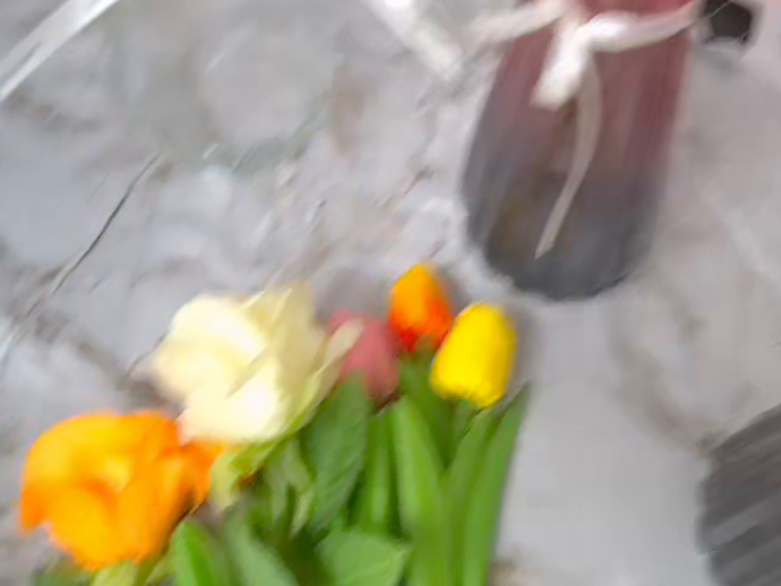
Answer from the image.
In a swap of the white rose located at <245, 362> and the orange rose located at <117, 480>, is the orange rose located at <117, 480>'s trip across the image toward the left or right?
1) right
2) left
Answer: 1
Which border of the image, right or left, is nearer to the orange rose located at <117, 480>?
1) right
2) left
Answer: 2
The white rose located at <245, 362> would fall on which page of a book spread, left or right, if the image is printed mirrored?
1) right
2) left
Answer: 1
